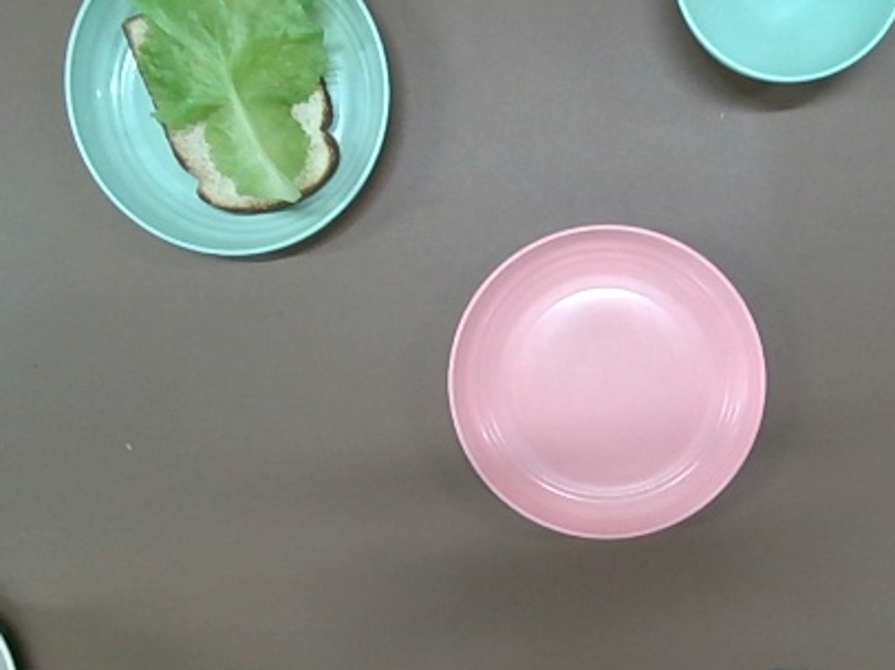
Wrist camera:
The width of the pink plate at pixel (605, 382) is twenty centimetres.
